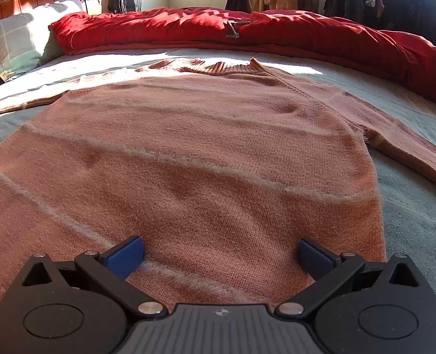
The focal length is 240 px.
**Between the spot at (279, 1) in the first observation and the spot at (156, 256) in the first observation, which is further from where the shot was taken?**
The spot at (279, 1) in the first observation.

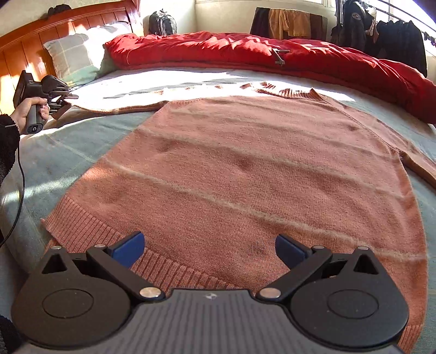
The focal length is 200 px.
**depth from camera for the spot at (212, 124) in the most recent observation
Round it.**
32 cm.

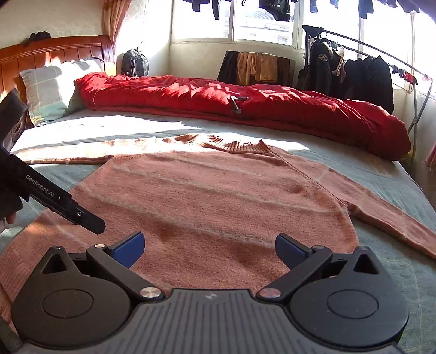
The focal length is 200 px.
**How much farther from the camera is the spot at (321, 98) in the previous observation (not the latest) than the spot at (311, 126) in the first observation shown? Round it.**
16 cm.

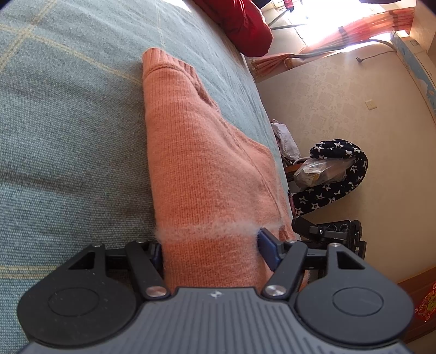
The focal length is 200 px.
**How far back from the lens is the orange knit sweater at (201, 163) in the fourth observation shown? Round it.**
12 cm.

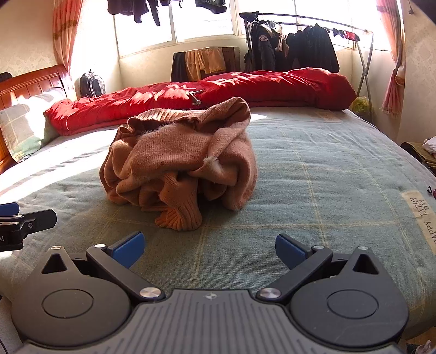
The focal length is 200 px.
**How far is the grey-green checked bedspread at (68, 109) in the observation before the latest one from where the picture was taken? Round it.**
10 cm.

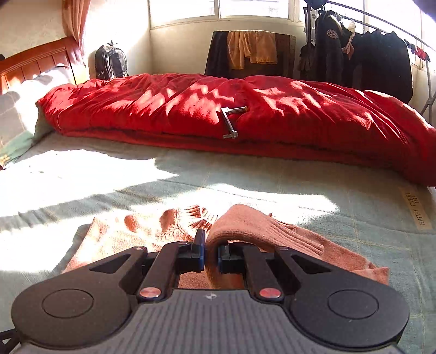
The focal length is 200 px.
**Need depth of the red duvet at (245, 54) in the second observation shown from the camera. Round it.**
66 cm.

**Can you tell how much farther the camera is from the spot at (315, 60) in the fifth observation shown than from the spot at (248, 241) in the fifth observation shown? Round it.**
118 cm.

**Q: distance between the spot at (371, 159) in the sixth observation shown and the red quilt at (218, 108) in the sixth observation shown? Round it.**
46 cm.

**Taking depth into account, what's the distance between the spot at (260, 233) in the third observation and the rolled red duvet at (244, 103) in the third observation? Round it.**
61 cm.

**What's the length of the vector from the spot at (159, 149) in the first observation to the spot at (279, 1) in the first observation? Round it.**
167 cm.

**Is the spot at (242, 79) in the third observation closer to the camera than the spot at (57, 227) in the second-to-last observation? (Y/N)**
N.

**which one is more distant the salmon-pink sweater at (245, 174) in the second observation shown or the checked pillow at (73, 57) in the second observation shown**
The checked pillow.

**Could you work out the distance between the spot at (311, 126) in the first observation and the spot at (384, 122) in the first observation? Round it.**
15 cm.

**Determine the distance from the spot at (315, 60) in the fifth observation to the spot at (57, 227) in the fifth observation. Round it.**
210 cm.

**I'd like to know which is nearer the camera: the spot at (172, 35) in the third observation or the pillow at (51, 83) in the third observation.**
The pillow at (51, 83) in the third observation.

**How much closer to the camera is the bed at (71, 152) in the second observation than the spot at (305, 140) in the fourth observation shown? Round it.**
122 cm.

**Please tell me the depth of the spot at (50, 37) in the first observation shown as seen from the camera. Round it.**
86 cm.

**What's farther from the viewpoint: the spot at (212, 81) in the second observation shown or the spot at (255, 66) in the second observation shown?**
The spot at (255, 66) in the second observation shown.

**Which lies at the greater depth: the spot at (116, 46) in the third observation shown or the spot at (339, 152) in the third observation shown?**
The spot at (116, 46) in the third observation shown.

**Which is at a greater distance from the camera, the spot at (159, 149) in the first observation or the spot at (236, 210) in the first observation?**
The spot at (159, 149) in the first observation.

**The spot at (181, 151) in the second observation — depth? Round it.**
28 cm.

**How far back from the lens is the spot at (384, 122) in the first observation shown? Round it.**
28 cm.

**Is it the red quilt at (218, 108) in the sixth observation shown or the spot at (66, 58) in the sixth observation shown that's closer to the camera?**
The red quilt at (218, 108) in the sixth observation shown.

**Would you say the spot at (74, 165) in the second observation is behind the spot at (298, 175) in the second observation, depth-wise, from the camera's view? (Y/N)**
Y.

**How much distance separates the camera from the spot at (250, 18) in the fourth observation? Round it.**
62 cm.

